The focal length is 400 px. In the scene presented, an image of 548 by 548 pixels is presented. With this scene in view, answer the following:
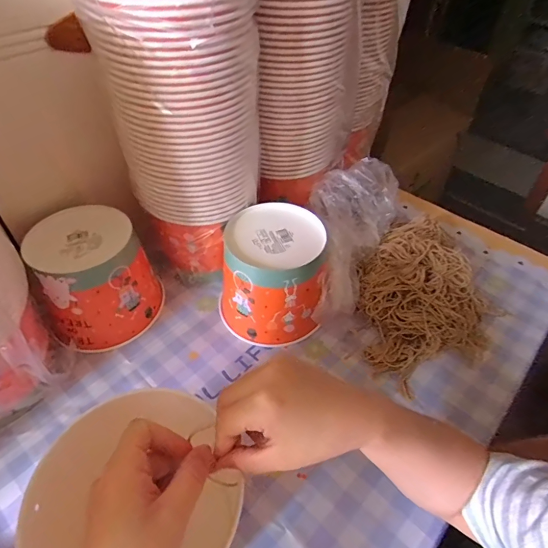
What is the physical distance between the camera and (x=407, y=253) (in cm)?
58.0

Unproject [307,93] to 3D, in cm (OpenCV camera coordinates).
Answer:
(4.4, -23.3, 51.3)

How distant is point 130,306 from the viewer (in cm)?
52.3

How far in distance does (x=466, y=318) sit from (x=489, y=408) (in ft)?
0.414

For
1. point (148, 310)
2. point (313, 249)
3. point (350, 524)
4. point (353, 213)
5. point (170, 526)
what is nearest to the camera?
point (170, 526)

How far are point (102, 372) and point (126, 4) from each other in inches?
16.31

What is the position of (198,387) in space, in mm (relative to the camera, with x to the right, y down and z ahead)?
(-96, 144, 507)

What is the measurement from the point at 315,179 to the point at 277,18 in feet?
0.754

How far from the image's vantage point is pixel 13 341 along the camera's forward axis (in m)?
0.381

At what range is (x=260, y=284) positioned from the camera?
478 millimetres

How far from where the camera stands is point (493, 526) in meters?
0.326

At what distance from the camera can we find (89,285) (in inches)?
18.55

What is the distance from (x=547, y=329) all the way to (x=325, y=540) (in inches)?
17.77

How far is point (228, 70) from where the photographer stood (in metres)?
0.397

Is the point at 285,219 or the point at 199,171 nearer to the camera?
the point at 199,171

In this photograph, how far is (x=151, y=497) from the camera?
0.231m

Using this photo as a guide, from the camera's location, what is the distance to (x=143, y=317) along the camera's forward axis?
0.549 m

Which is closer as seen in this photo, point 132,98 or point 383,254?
point 132,98

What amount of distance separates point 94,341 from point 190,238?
186mm

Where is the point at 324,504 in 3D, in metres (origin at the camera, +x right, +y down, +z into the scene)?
(0.053, 0.242, 0.416)

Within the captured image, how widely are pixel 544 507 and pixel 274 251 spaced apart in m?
0.350

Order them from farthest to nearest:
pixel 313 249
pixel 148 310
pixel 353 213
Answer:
pixel 353 213 → pixel 148 310 → pixel 313 249

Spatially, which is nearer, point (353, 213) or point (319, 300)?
point (319, 300)
